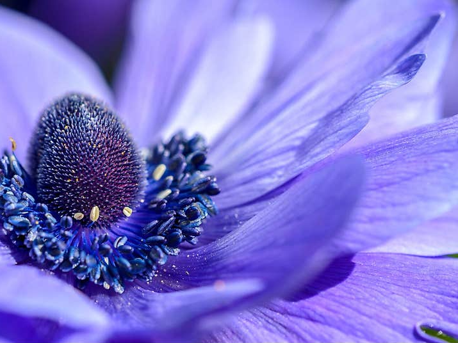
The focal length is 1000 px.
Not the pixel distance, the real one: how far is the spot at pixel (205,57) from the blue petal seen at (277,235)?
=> 0.045 m
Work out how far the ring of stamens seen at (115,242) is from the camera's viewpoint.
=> 0.092 m
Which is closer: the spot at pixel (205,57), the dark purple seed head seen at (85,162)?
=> the dark purple seed head seen at (85,162)
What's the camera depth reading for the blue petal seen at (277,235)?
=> 0.079 m
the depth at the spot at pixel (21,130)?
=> 0.116 m
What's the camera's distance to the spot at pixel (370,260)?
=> 0.087 m
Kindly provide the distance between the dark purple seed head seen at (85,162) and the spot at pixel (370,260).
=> 0.028 m
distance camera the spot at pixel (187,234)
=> 0.094 m
